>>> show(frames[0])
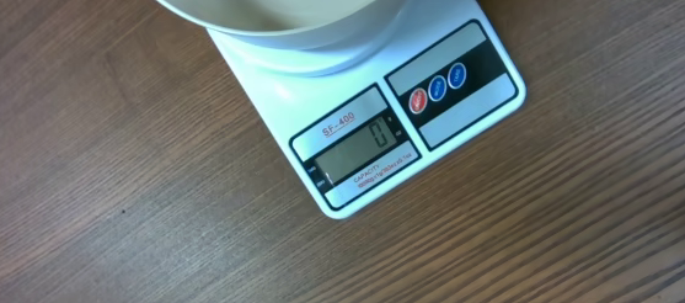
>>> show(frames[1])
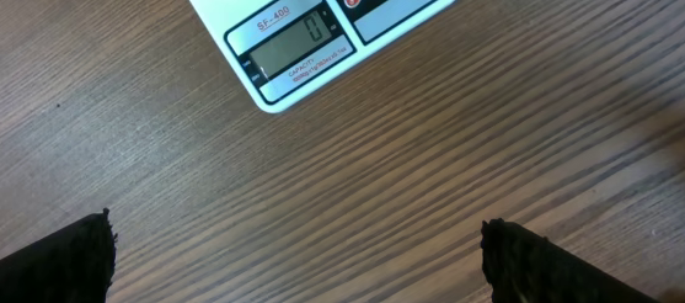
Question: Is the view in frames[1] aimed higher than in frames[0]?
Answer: No.

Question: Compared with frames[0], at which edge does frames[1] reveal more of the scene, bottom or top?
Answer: Bottom.

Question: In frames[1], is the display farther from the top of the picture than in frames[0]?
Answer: No.

